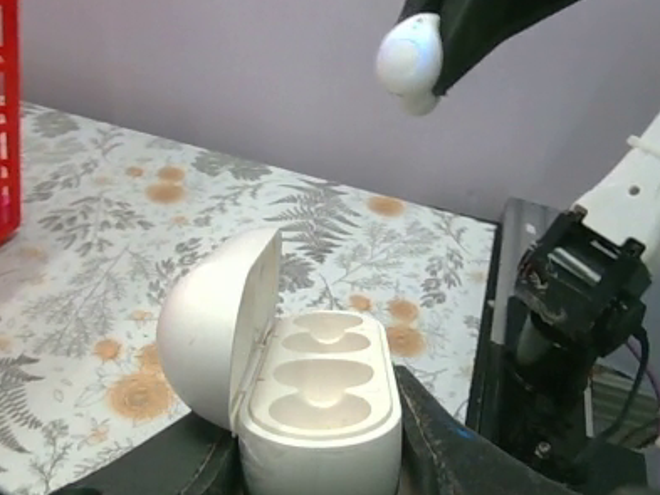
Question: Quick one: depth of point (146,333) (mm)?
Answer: It's 529 millimeters away.

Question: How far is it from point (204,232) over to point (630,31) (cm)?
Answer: I get 46.3 centimeters.

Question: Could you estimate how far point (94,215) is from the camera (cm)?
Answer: Around 65.1 centimeters.

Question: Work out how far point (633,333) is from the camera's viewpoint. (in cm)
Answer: 46.7 centimeters or so.

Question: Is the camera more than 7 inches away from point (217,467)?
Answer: No

